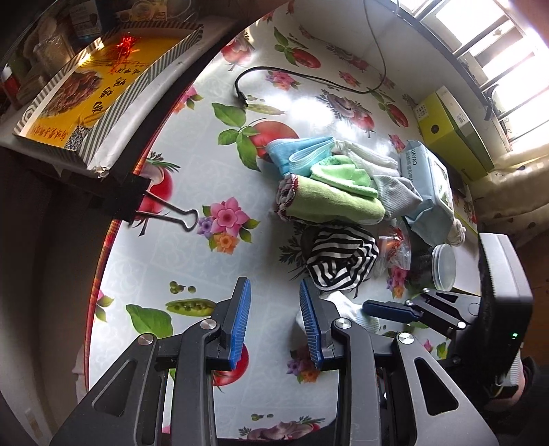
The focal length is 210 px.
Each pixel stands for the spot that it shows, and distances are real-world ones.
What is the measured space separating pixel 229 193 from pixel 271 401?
0.238m

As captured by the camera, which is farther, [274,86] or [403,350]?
[274,86]

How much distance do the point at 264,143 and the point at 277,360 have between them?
24.9 centimetres

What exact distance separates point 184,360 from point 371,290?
24.7 cm

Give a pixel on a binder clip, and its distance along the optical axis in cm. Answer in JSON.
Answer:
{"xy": [161, 212], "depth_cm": 19.0}

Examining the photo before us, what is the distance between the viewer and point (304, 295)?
10.8 cm

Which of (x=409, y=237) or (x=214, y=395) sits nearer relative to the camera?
(x=214, y=395)

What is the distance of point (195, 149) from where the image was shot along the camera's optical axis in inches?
8.41

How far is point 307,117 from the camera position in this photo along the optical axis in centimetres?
27.3

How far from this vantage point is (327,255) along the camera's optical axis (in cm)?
21.5

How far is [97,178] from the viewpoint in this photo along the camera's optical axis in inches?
7.05

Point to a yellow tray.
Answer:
[96, 92]

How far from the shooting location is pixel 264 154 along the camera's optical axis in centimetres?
23.8

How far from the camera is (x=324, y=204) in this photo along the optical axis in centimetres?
18.9

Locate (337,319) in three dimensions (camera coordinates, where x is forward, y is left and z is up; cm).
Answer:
(8.1, -2.8, -3.8)

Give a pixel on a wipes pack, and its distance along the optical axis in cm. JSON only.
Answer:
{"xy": [429, 191], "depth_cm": 24.6}

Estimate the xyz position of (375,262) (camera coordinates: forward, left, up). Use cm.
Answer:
(24.3, -13.0, -4.2)

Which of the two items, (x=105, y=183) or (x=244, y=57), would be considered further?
(x=244, y=57)

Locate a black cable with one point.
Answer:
(276, 68)

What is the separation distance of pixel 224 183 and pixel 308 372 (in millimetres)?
231

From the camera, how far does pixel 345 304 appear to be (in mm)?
191

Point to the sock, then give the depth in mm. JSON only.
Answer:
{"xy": [346, 308], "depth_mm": 187}
